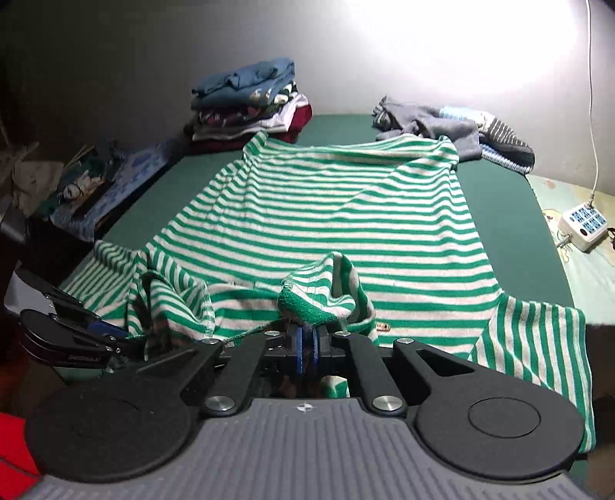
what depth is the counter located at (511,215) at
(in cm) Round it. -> 34 cm
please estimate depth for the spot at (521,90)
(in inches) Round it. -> 18 in
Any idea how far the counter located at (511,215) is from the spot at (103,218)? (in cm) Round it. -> 84 cm
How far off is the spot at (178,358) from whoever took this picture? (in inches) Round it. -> 3 in
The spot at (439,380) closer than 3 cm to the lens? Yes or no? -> No
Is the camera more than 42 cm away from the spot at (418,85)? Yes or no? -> Yes
